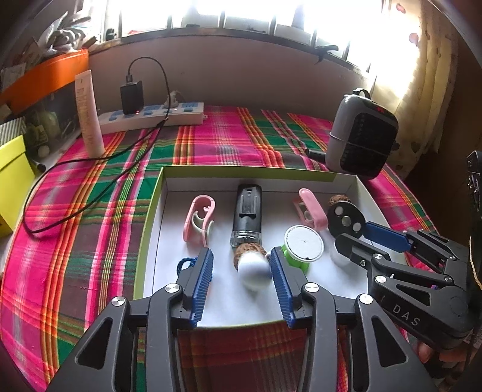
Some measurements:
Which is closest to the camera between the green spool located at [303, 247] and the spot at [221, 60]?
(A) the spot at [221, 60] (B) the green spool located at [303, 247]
B
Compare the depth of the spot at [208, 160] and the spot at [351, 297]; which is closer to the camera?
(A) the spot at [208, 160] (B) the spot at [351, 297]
B
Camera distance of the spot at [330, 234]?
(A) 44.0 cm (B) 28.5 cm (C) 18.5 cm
C
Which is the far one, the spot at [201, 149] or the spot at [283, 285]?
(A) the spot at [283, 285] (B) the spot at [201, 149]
B
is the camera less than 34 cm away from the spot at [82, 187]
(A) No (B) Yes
B
